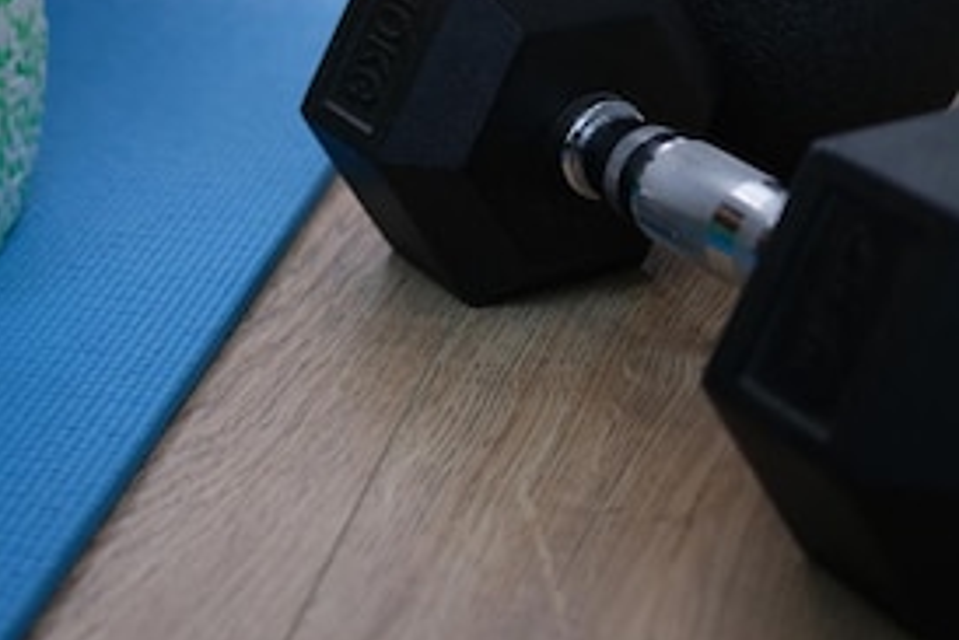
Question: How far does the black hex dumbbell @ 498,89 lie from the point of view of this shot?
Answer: 89.5 centimetres

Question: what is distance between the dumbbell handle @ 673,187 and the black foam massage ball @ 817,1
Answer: 10.0 centimetres

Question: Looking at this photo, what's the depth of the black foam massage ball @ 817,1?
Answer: 92.6 centimetres

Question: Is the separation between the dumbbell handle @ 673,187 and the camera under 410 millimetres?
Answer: No

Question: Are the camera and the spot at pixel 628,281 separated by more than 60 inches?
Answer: No

